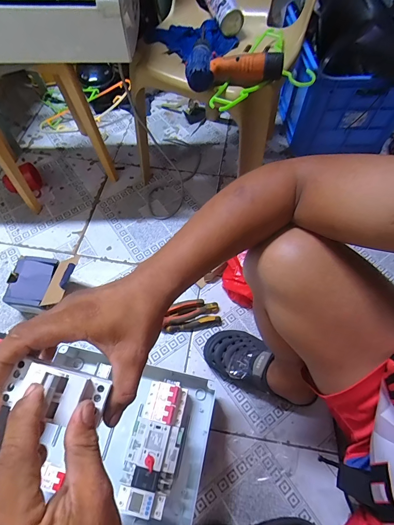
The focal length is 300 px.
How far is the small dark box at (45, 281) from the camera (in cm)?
79.7
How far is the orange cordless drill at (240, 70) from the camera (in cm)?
63.2
